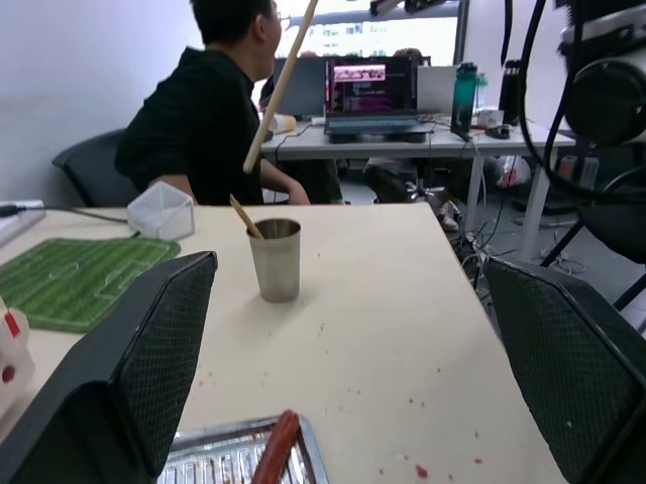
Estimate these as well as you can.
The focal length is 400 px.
On which side should I place a label so it sits over the tray at (223, 454), right or left?
Answer:
left
Were the tray at (223, 454) exchanged with an item placed at the very middle of the picture, in which direction, left or right, would the tray at (223, 454) be carried?
Answer:
right
